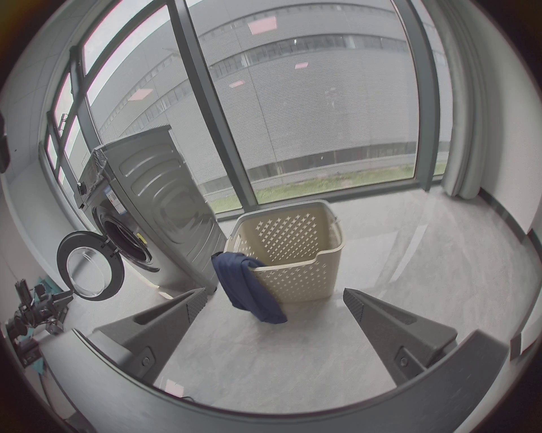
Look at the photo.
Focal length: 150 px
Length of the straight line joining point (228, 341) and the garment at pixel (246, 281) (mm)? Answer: 398 mm.
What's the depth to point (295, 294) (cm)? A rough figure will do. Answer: 52 cm.
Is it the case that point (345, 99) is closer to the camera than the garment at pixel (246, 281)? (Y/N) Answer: N.
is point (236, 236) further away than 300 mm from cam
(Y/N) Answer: Y.
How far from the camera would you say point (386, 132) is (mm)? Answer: 807 mm.
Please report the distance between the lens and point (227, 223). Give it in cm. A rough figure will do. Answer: 129 cm.
